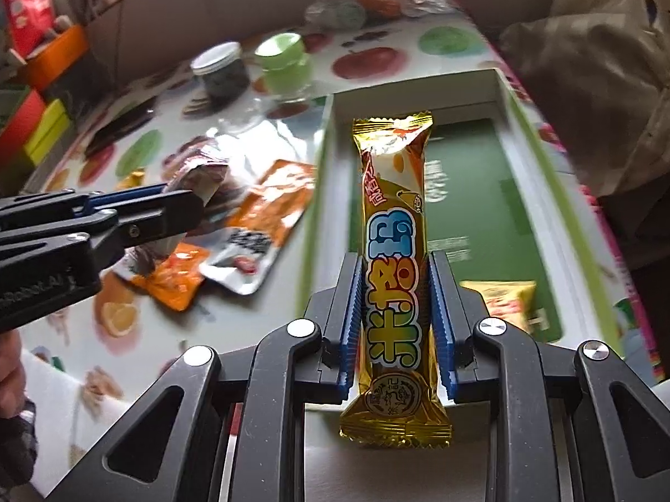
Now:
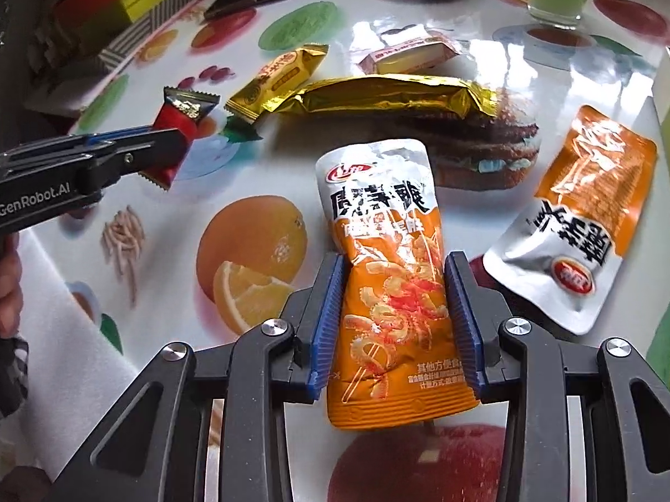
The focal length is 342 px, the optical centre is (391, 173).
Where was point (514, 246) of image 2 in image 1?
[217, 257]
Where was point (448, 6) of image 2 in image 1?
[223, 112]
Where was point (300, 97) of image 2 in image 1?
hidden
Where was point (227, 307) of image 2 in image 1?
[108, 326]
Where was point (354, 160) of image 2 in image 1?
hidden
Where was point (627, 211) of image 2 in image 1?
[288, 220]
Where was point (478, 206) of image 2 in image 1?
[209, 242]
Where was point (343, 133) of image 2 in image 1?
hidden
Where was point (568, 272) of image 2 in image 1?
[242, 264]
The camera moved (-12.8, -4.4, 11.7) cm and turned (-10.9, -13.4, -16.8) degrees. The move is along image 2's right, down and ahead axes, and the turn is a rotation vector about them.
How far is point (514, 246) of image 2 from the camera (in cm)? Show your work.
In image 1: (217, 257)
Lens distortion: too large to triangulate
Estimated depth ≈ 13.1 cm
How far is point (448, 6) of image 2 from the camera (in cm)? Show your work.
In image 1: (223, 112)
Lens distortion: too large to triangulate
Estimated depth ≈ 27.4 cm
